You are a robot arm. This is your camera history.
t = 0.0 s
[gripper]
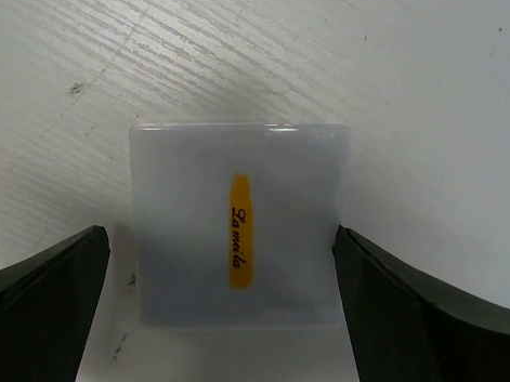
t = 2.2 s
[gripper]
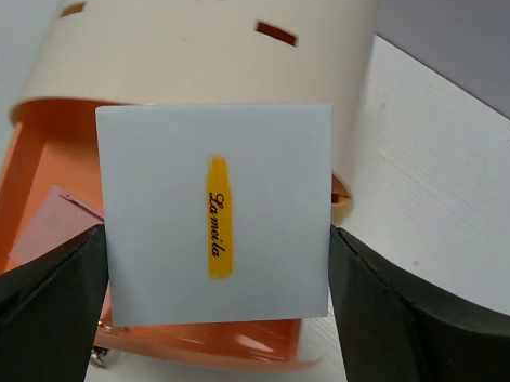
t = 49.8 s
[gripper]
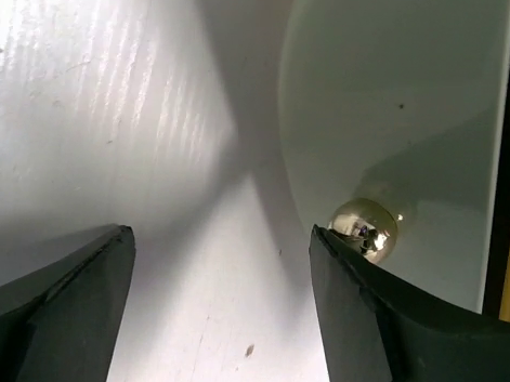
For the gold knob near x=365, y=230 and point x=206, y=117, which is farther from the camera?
Point x=206, y=117.
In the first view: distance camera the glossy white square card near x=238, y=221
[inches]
About 6.3 in.
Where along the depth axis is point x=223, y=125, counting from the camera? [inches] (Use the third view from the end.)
About 6.0 in.
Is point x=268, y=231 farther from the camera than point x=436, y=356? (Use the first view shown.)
Yes.
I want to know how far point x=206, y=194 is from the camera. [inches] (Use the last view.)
About 6.7 in.
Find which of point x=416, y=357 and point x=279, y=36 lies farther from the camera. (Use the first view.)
Point x=279, y=36.
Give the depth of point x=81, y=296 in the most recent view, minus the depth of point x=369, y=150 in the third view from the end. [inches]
-2.3 in.
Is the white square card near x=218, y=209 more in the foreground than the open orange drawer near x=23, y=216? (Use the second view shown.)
Yes.
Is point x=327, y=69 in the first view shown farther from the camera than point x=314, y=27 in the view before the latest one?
No.
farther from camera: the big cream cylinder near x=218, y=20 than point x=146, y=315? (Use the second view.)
Yes.
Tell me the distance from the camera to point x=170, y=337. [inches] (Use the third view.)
About 7.0 in.
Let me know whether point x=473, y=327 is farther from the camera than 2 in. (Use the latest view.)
Yes.
